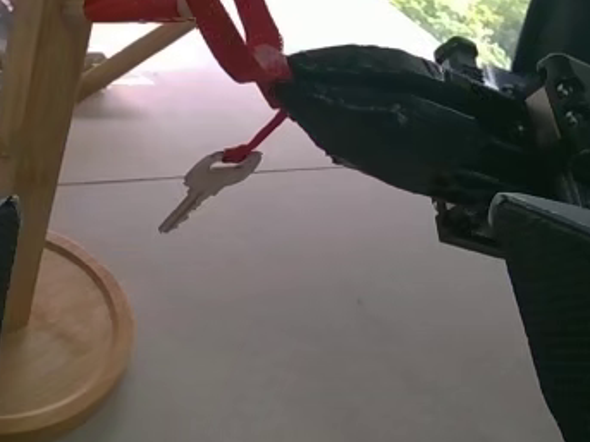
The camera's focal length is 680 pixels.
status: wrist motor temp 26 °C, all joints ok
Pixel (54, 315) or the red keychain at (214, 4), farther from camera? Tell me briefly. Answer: Pixel (54, 315) is deeper.
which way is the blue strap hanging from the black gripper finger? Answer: The strap is red, not blue, and it hangs down from the finger.
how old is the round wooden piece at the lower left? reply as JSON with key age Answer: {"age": "can't tell from the photo"}
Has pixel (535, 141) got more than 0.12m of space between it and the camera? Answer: Yes
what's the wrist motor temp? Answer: 26 °C
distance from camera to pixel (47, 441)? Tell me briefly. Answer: I'd estimate 0.270m.
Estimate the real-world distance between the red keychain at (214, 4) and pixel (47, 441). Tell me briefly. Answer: Best guess: 0.198m.
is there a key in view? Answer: Yes, a key is hanging in the middle of the view.
